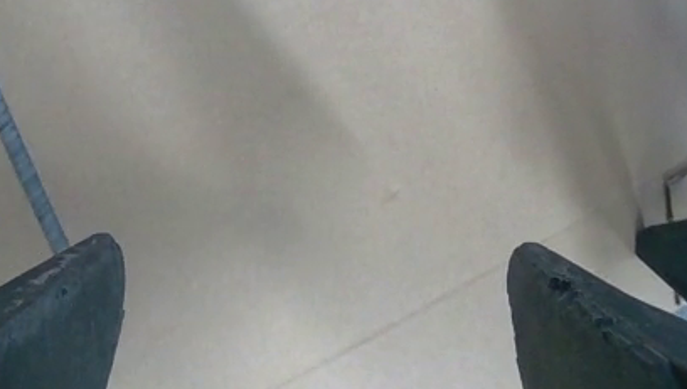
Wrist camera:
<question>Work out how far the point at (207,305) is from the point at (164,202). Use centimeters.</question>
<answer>3 cm</answer>
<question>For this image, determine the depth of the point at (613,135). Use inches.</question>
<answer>10 in</answer>
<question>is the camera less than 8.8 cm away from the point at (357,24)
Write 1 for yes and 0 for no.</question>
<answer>0</answer>
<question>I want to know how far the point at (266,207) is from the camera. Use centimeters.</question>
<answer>20 cm</answer>
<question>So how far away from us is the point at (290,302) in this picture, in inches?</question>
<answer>8 in</answer>
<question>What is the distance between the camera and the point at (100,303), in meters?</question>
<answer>0.13 m</answer>
